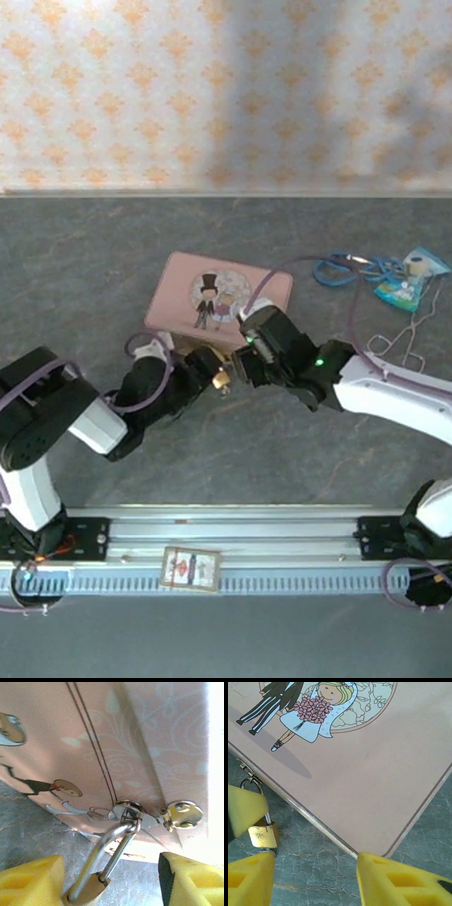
to get to the pink tin near [360, 774], which way does the gripper go and how far on each axis
Give it in cm. Roughly is fine. Reply in plain English.
3 centimeters to the right, 2 centimeters up and 6 centimeters forward in the hand's frame.
Tell me the sideways distance I'd have to cover to line up with the brass padlock near [264, 836]. Give it in cm. Roughly is fine. Tell me briefly.
From here, 5 centimeters to the left.
Determine if the end effector, advanced 4 centimeters along its pointing direction, would still be short of the brass padlock near [264, 836]. Yes or no?
Yes.
